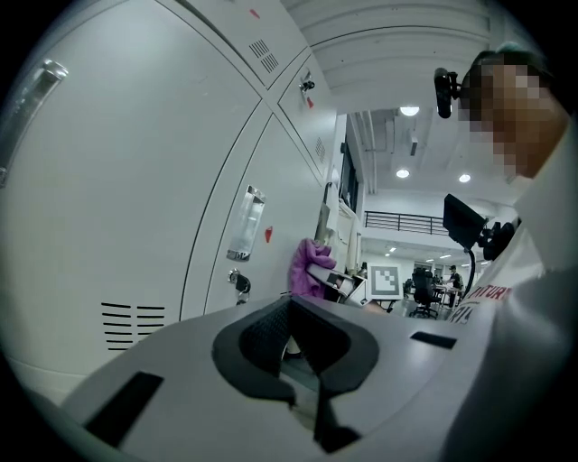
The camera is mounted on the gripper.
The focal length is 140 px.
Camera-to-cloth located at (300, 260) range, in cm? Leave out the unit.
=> 29.1
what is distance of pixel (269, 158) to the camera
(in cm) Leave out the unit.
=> 21.2
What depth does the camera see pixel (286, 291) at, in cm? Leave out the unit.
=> 31.4
